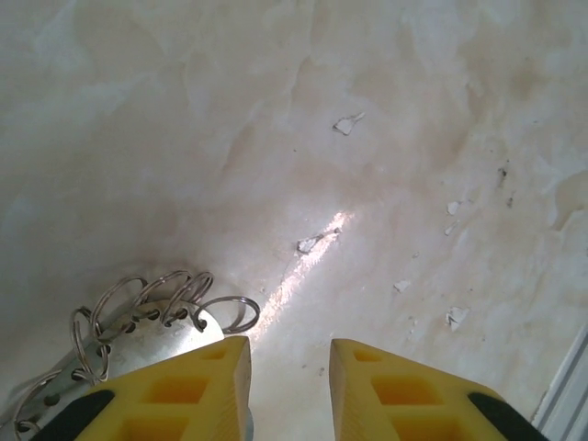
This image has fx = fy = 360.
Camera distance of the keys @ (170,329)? 5.0 inches
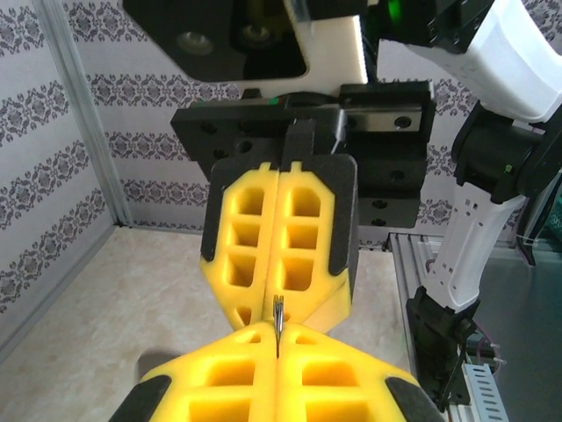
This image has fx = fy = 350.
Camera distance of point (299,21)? 3.6 inches
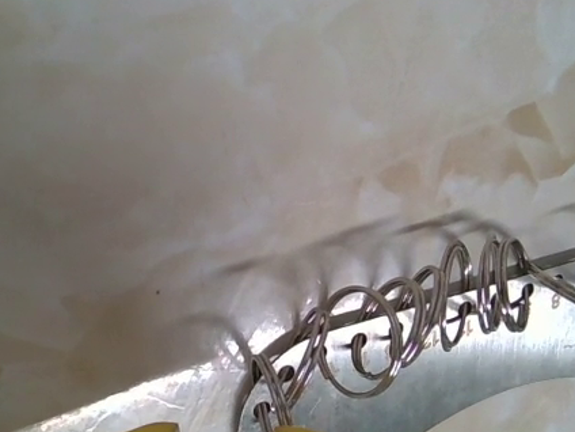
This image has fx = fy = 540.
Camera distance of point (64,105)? 3.5 inches
